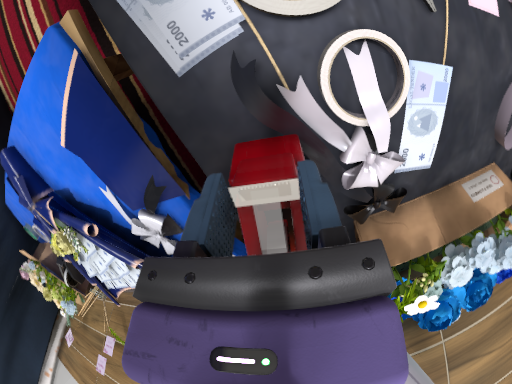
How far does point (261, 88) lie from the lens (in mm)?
163

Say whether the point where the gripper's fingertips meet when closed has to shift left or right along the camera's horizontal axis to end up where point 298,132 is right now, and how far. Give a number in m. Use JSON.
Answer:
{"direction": "right", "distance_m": 0.036}

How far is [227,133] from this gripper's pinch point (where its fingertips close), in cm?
9.2

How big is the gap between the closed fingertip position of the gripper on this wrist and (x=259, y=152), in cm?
5.6

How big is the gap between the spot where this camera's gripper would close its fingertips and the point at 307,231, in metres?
0.05

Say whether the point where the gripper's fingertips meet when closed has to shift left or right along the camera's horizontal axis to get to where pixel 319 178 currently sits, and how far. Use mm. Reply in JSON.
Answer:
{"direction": "right", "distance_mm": 27}

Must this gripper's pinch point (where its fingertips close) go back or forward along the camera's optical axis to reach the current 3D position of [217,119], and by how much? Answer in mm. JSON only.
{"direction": "forward", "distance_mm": 53}

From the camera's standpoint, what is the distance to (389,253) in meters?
0.22

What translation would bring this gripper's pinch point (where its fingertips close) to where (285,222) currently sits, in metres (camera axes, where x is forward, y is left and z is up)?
(0.060, -0.023, -0.031)

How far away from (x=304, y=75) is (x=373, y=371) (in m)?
0.19

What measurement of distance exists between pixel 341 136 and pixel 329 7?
0.394 feet

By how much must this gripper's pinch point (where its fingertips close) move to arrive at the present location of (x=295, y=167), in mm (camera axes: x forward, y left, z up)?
(9, -22, 16)

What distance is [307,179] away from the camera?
101mm

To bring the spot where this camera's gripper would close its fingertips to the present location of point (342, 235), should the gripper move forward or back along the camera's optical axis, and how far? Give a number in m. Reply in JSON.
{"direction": "back", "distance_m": 0.060}

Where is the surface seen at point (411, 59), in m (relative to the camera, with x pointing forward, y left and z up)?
(0.123, -0.149, 0.127)

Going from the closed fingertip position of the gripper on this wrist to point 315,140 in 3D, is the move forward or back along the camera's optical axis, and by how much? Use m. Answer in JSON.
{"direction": "forward", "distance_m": 0.059}

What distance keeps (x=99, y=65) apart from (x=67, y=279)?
70.3 cm

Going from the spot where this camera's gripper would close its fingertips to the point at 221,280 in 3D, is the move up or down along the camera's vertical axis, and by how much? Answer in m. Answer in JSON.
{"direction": "down", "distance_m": 0.031}

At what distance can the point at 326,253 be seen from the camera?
0.203ft

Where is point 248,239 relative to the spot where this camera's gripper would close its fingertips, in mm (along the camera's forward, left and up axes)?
(53, 12, -46)
